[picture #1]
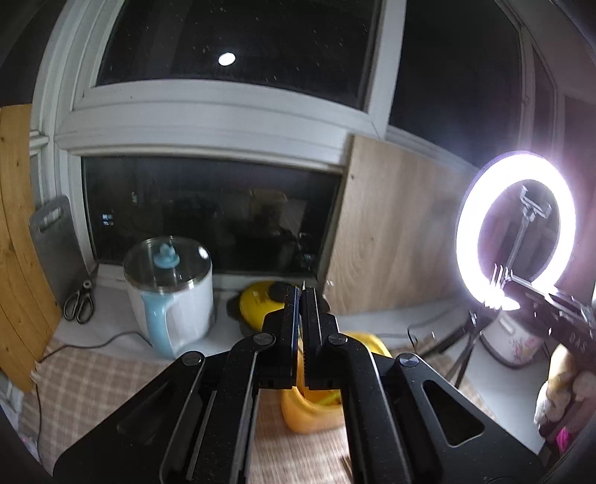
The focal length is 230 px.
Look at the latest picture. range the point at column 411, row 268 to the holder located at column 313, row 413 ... 0.472 meters
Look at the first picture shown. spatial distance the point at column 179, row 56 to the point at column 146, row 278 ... 0.409 meters
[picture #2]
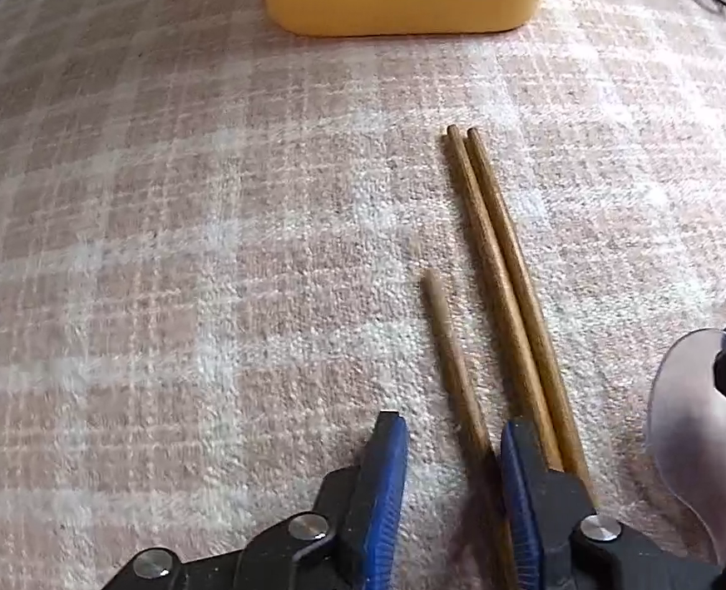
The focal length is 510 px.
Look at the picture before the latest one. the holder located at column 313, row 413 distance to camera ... 0.190 meters
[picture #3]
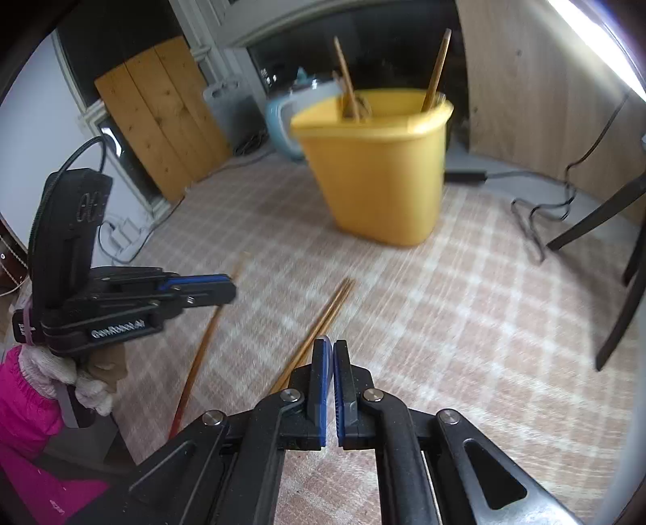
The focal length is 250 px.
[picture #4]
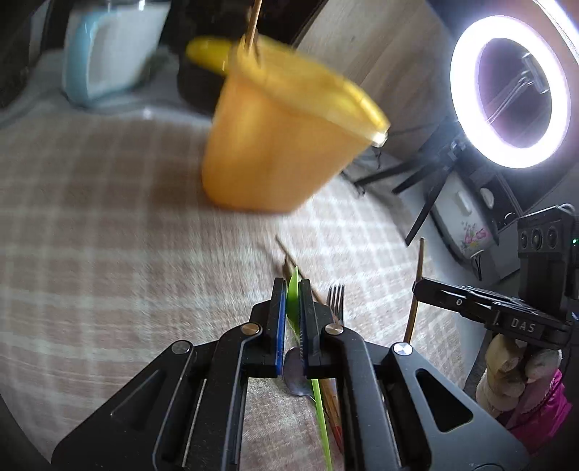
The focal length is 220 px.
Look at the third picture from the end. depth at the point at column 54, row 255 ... 0.155 meters
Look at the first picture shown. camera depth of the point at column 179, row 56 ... 0.290 meters
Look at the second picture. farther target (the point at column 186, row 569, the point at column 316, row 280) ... The point at column 316, row 280
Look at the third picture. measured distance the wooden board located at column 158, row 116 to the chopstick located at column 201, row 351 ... 0.592 meters
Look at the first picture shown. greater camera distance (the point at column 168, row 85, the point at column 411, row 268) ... The point at column 411, row 268
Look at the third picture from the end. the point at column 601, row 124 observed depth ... 0.171 meters
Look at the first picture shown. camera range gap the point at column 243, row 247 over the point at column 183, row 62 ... 0.246 meters
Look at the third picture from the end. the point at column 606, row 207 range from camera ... 0.155 meters
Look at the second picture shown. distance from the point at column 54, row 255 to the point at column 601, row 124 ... 0.203 meters
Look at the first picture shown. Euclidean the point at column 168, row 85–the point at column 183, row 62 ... 0.059 meters
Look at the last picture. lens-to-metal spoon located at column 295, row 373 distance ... 0.157 meters
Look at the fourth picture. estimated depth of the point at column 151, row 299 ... 0.140 meters
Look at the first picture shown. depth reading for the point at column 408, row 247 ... 0.525 meters
